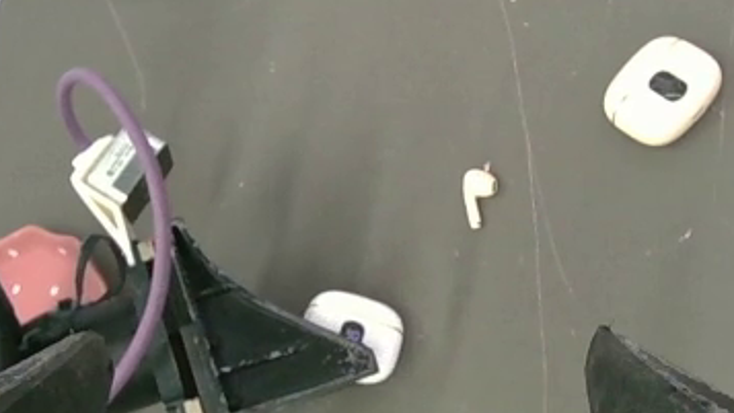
To retreat from the charging case at [667, 83], should a gripper at the image's centre head right or left in the picture?
A. right B. left
B
Of the left or right border of the picture, which does the charging case at [667, 83] sit away from?
A. left B. right
A
If the gripper shifted slightly right, as seen from its camera, would its distance to the white earbud at [480, 183] become larger or smaller?
A. larger B. smaller
B
